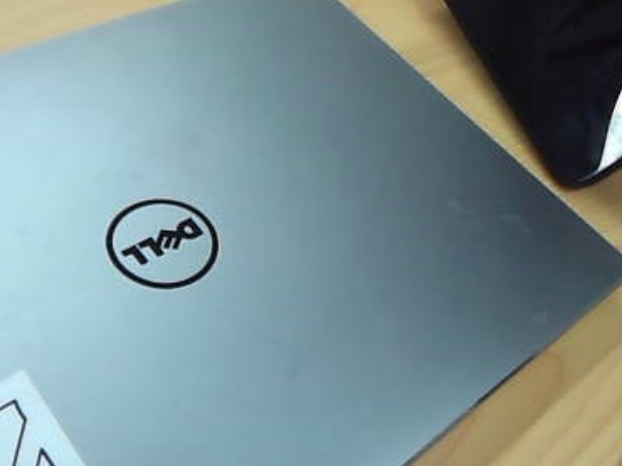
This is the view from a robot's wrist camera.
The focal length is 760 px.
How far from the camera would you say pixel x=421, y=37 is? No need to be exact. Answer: The camera is separated from pixel x=421, y=37 by 0.42 m.
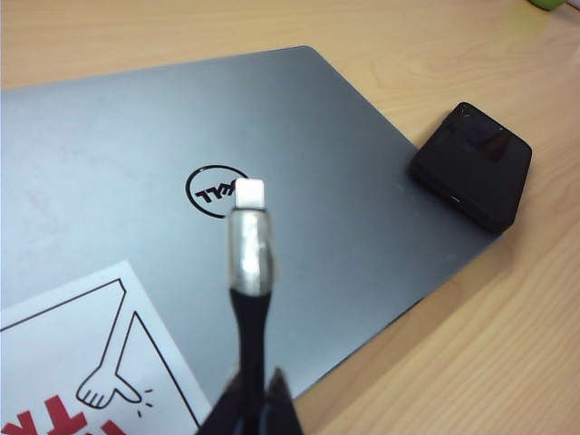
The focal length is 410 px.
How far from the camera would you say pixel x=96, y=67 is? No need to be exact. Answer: The camera is separated from pixel x=96, y=67 by 0.30 m.
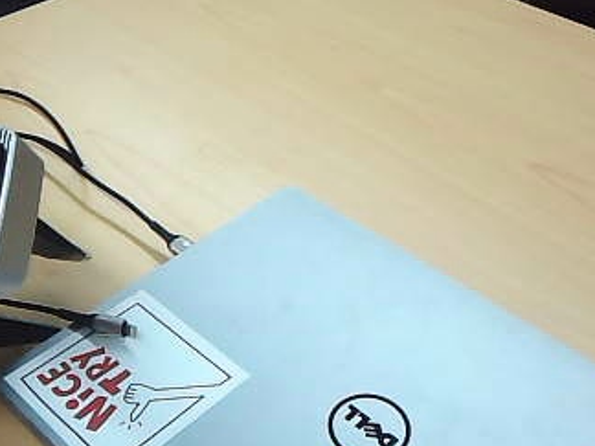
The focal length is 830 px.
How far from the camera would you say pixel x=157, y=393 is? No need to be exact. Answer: The camera is separated from pixel x=157, y=393 by 0.42 m.
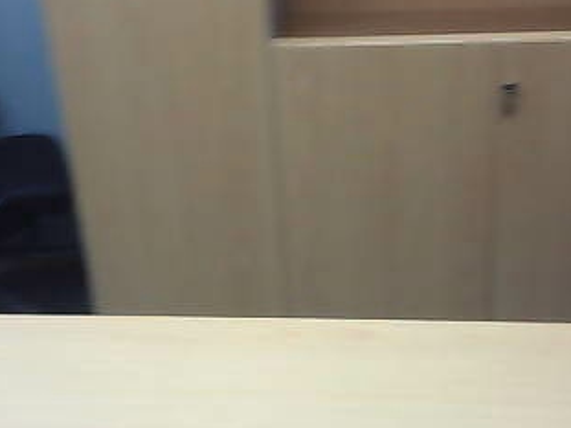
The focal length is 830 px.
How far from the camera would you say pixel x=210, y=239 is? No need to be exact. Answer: The camera is separated from pixel x=210, y=239 by 2.09 m.
